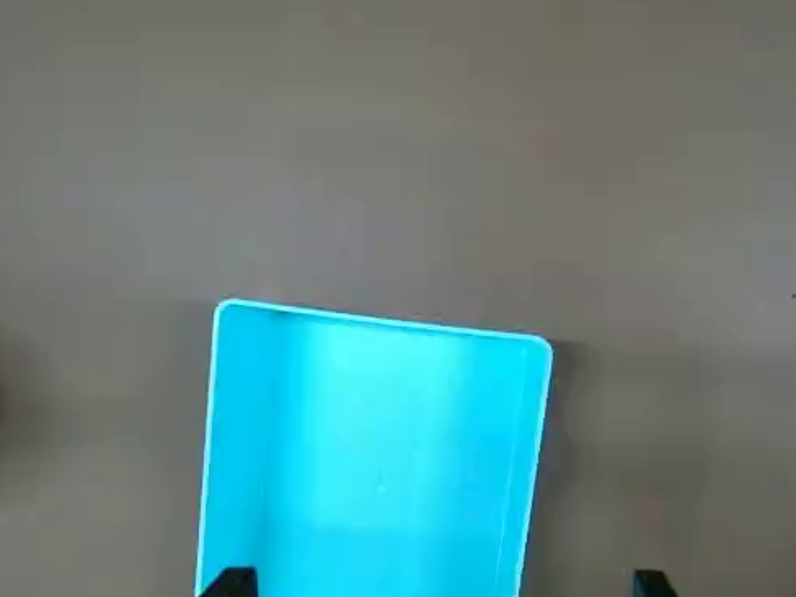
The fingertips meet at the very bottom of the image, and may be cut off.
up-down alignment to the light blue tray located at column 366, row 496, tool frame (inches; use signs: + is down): 4.3
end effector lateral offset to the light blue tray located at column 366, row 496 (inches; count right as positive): -4.0
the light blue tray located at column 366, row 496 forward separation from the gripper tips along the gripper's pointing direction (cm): 39.6
